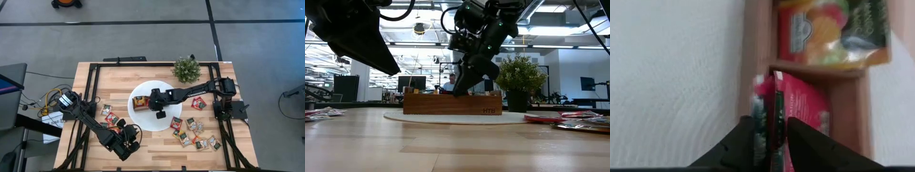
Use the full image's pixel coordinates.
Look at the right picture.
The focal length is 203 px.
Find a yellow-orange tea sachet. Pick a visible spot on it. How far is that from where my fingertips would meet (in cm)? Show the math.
Where the fingertips would meet: pixel (771, 123), depth ≈ 10.9 cm
Yellow-orange tea sachet: pixel (832, 29), depth ≈ 13.3 cm
Ahead = object depth - fingertip depth = 13.3 - 10.9 = 2.4 cm
Right of the fingertips ≈ 4.3 cm
Down from the fingertips ≈ -5.8 cm
Total distance = sqrt(ahead^2 + right^2 + down^2) = sqrt(2.4^2 + 4.3^2 + (-5.8)^2) = 7.6 cm
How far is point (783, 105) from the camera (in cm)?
10.2
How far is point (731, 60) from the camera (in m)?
0.159
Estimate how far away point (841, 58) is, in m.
0.127
